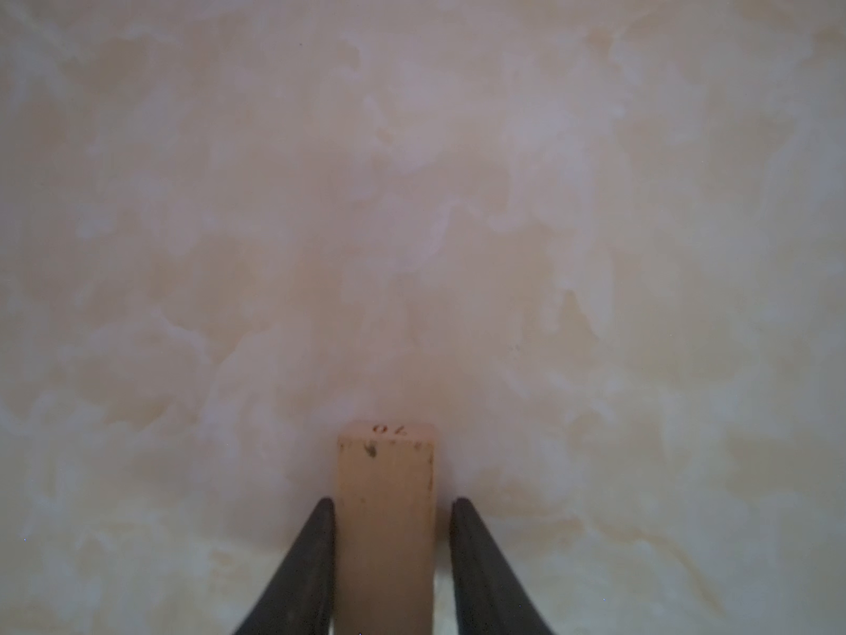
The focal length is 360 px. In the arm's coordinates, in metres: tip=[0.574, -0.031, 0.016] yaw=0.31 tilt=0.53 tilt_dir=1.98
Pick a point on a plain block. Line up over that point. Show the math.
Plain block: at (386, 495)
Spot straight below the gripper: (394, 515)
Error right in the image ≈ 0.000 m
Error up in the image ≈ 0.012 m
Image right, in the arm's axes = (cos(yaw), sin(yaw)) = (cos(0.31), sin(0.31)) = (0.952, 0.305)
Image up, in the arm's axes = (-sin(yaw), cos(yaw)) = (-0.305, 0.952)
Move = error right × image right + error up × image up = 0.000 × (0.952, 0.305) + 0.012 × (-0.305, 0.952) = (-0.004, 0.011) m
New position = tip + move = (0.574, -0.031) + (-0.004, 0.011) = (0.570, -0.020) m
Length of the move = √((-0.004)² + 0.011²) = 0.012 m
Lined up before the move (within 0.02 m)? 0.012 < 0.02, so yes
